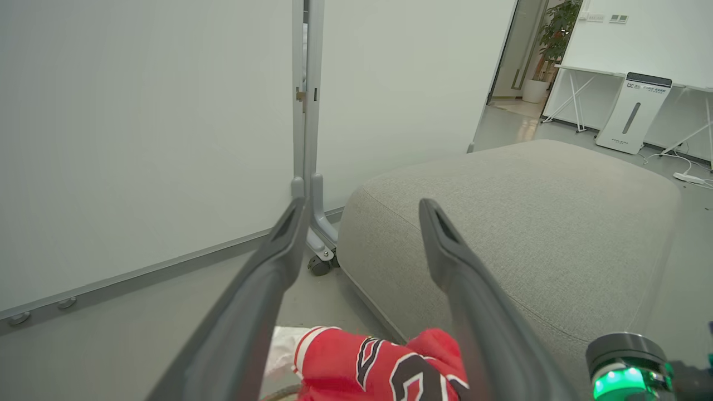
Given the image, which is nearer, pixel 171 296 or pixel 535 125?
pixel 171 296

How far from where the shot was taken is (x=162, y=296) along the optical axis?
68.0 cm

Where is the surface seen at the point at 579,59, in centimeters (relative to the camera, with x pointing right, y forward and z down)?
(223.2, 264.4, -133.9)

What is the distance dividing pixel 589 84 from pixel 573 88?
0.441 ft

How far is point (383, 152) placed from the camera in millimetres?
1024

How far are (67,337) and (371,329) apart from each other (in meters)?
0.682

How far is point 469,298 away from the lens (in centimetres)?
6.6

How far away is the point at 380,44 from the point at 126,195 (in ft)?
2.485

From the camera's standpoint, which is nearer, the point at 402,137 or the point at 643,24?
the point at 402,137

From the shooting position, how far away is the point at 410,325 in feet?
1.666

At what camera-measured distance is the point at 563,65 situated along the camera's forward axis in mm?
2747

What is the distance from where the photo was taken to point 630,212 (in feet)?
1.932

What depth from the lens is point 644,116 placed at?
7.525ft

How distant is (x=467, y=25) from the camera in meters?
0.993

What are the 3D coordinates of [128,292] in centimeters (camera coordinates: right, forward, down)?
(-58.3, 67.5, 25.7)

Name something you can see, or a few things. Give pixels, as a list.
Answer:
- clothing (357,362)

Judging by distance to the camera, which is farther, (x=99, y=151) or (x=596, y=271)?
(x=99, y=151)

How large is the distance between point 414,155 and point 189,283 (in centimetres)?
90.8
